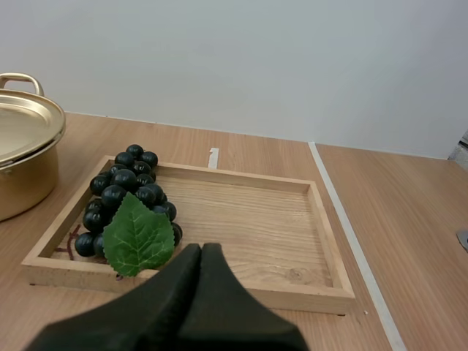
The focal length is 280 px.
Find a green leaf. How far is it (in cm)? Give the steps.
Location: (139, 237)
Endpoints: (118, 273), (156, 213)
Size in pixels = √((156 − 118)² + (273 − 213)²) = 71 px
Actual size ≈ 5.1 cm
Depth = focal length × actual size / size in pixels = 280 × 5.1 / 71 = 20.1 cm
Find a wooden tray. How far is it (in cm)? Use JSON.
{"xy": [268, 222], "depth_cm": 30.7}
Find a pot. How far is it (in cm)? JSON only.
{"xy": [31, 118], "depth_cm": 29.8}
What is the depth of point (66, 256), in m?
0.240
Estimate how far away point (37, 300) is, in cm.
21.5
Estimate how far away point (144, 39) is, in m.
0.402
